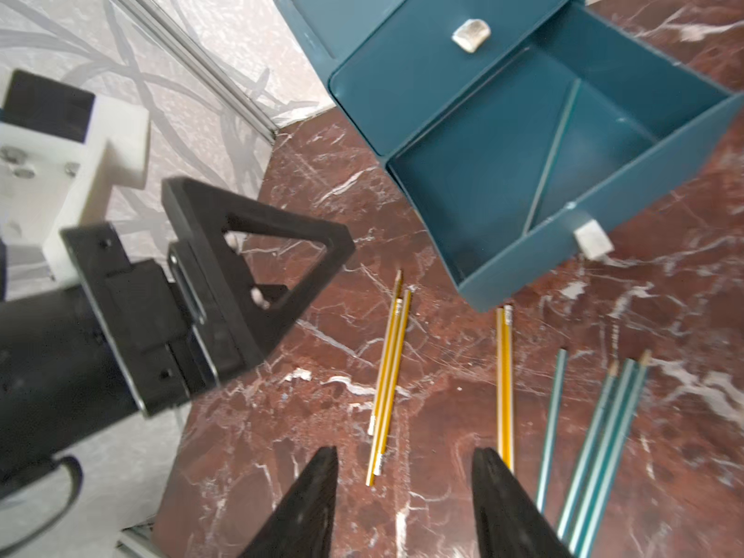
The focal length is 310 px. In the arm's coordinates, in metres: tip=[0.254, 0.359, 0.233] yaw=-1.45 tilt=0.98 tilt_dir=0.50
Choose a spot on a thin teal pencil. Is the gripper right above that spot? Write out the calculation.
Thin teal pencil: at (550, 435)
Where the gripper would land: (529, 442)
Gap right in the picture ≈ 0.018 m
Gap up in the picture ≈ 0.005 m
Picture right, in the arm's axes = (cos(yaw), sin(yaw)) = (cos(-1.45), sin(-1.45)) = (0.121, -0.993)
Picture up, in the arm's axes = (-sin(yaw), cos(yaw)) = (0.993, 0.121)
Move = gap right × picture right + gap up × picture up = 0.018 × (0.121, -0.993) + 0.005 × (0.993, 0.121) = (0.007, -0.017) m
Target = tip + move = (0.254, 0.359) + (0.007, -0.017) = (0.261, 0.342) m
Distance to move = √(0.007² + (-0.017)²) = 0.018 m
Lined up (within 0.02 m)? 0.018 < 0.02, so yes
